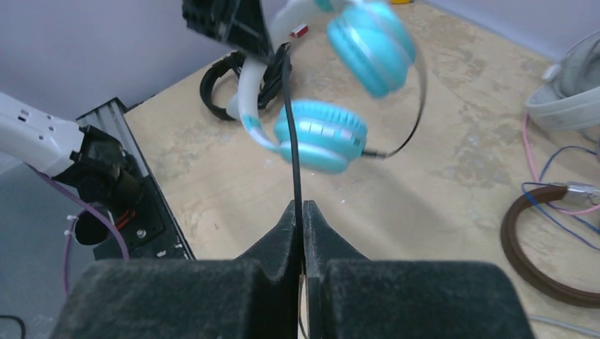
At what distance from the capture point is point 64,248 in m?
0.506

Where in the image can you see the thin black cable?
(290, 126)

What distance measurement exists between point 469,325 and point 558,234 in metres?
0.489

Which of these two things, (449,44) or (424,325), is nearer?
(424,325)

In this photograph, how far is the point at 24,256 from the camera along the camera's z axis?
51.2 cm

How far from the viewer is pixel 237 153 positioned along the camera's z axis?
562mm

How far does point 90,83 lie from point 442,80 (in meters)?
0.723

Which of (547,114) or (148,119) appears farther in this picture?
(148,119)

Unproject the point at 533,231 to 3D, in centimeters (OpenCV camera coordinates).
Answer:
(30.4, 7.6, 40.5)

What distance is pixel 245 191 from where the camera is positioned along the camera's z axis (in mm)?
517

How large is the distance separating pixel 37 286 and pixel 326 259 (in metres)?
0.607

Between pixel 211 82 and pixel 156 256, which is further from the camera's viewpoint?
pixel 211 82

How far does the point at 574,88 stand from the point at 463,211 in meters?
0.260

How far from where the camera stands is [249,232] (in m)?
0.476

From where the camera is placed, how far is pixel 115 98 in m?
0.705

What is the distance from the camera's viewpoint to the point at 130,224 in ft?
1.652

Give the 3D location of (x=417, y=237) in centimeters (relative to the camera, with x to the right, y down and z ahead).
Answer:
(15.6, 8.8, 42.8)

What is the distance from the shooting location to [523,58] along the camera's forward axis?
566 mm
